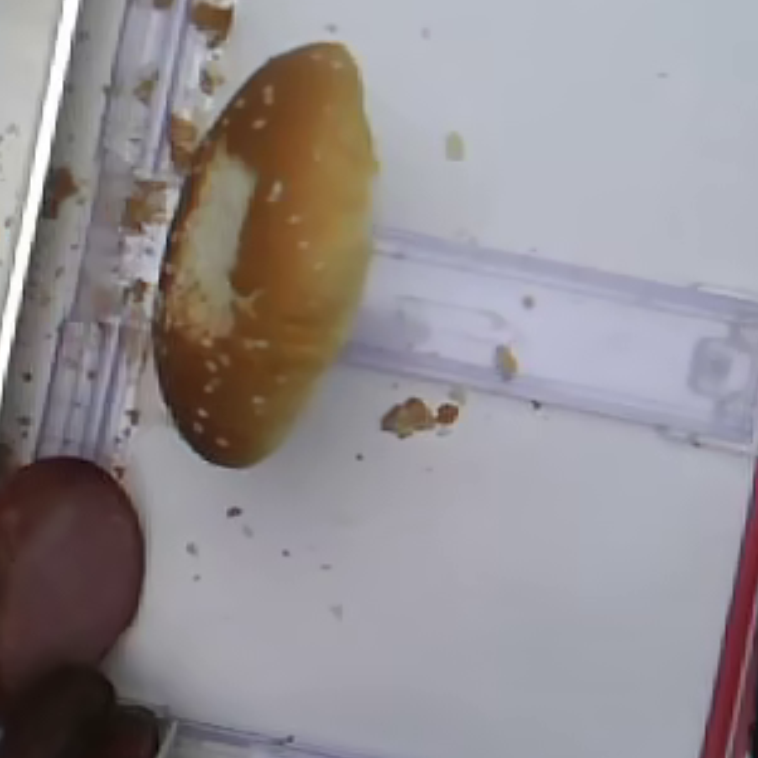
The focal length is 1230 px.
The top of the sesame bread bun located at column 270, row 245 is 8.4 cm above the tabletop.
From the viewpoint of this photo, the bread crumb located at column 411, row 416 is 30.0 cm away.
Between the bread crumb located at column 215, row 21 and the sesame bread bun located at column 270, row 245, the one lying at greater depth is the bread crumb.
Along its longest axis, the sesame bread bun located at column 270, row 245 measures 8.3 cm.
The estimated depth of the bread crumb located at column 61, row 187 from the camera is 30.0 cm.
